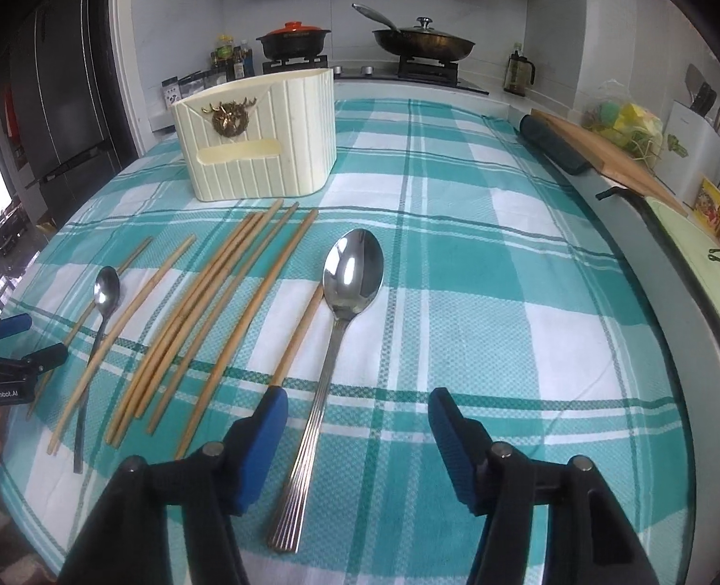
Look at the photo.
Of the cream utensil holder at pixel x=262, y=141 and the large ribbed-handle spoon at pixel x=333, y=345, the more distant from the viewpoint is the cream utensil holder.
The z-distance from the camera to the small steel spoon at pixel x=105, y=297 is 179 mm.
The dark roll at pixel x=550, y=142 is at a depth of 366 mm.
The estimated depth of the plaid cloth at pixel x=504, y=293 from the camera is 196 mm.
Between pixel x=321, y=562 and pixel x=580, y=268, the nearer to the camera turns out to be pixel x=321, y=562.
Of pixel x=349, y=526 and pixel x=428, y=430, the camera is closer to pixel x=349, y=526.
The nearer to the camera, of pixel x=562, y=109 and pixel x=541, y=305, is pixel x=541, y=305.
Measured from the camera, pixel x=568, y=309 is 186 mm away.
